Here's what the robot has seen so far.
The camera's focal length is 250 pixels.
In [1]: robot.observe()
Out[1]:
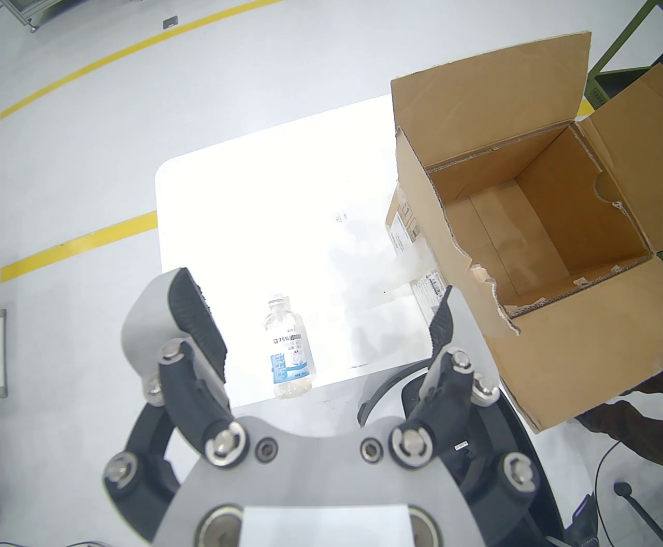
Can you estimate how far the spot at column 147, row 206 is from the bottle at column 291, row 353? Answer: 46.7 centimeters
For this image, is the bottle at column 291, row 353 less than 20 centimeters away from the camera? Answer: no
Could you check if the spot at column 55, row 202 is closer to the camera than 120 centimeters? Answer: yes
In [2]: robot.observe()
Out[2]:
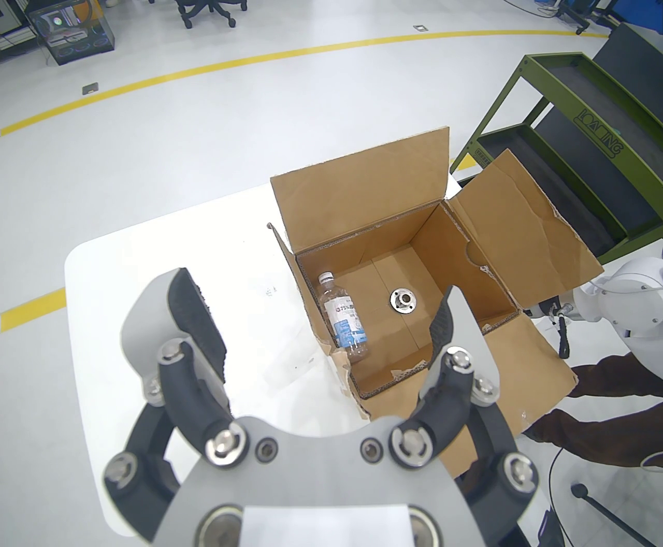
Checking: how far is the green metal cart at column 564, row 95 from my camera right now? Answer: 64.8 centimeters
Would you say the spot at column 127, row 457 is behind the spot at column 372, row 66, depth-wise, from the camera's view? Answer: no
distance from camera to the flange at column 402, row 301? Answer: 53.5 centimeters
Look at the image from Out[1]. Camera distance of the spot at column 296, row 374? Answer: 41.1 centimeters
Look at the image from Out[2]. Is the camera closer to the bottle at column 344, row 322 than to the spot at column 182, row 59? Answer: yes
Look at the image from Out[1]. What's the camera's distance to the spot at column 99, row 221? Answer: 55.9 centimeters
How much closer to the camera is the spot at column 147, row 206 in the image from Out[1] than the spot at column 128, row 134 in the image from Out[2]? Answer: 89.3 centimeters
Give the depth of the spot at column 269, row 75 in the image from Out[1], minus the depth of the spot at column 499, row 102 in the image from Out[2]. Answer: -22.6 centimeters
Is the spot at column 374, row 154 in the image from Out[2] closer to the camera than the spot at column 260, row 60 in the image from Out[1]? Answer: yes
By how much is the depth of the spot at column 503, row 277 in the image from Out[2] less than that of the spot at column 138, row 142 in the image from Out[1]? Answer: 17.2 centimeters
